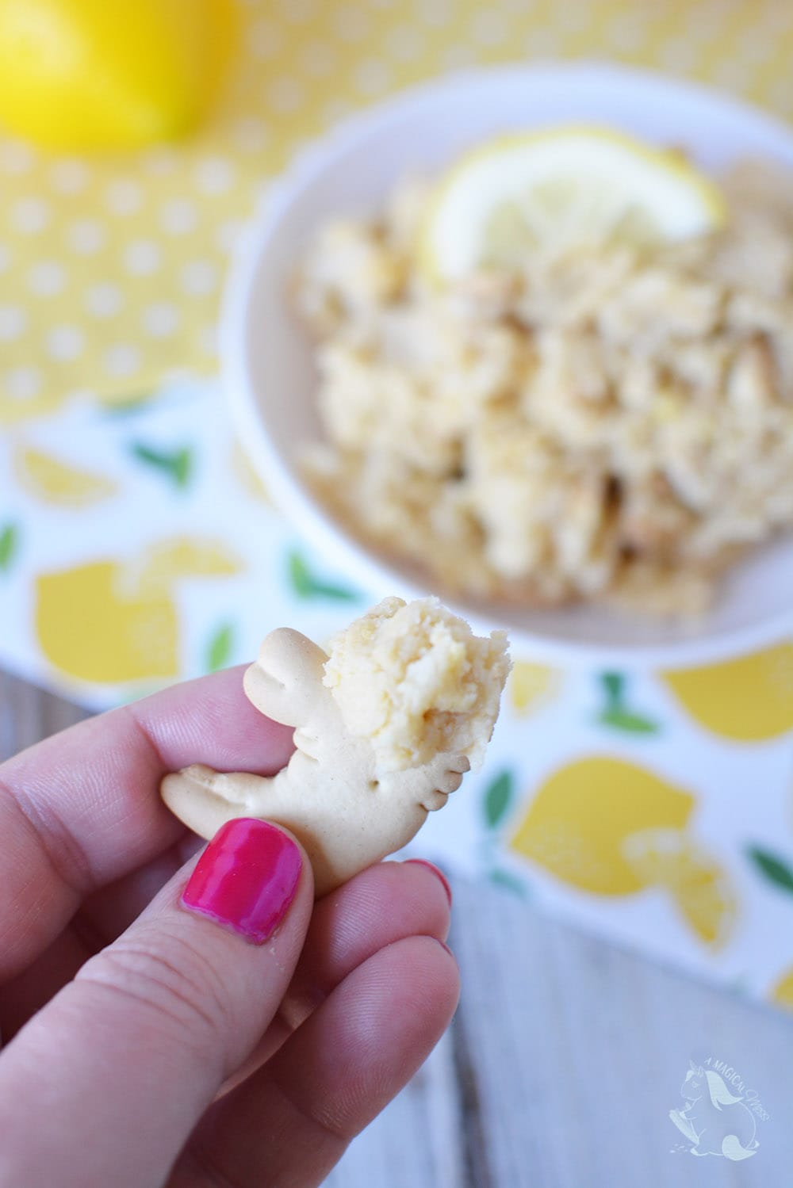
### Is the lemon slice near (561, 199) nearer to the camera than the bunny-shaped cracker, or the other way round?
The bunny-shaped cracker

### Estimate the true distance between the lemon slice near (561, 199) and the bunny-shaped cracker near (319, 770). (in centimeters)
Approx. 14.2 cm

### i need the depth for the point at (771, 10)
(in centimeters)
Approx. 37.5 cm

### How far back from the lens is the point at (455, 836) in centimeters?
Approx. 28.2 cm

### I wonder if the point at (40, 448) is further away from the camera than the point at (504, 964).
Yes

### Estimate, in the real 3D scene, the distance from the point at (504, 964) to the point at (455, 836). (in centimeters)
Approx. 2.7 cm

